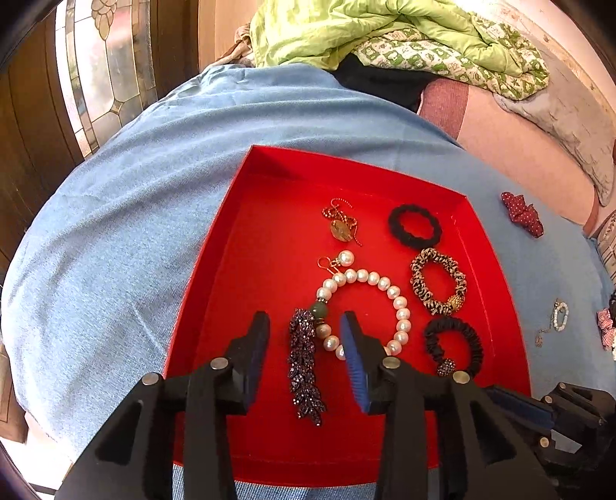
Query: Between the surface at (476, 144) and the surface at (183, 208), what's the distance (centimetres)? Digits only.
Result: 64.0
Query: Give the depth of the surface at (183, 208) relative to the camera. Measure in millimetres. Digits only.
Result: 185
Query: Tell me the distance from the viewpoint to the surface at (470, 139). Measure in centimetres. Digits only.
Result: 43.3
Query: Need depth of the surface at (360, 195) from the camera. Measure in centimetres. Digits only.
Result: 22.7
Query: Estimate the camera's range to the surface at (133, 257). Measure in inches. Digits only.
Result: 5.9
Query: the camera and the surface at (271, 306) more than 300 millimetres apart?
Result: No
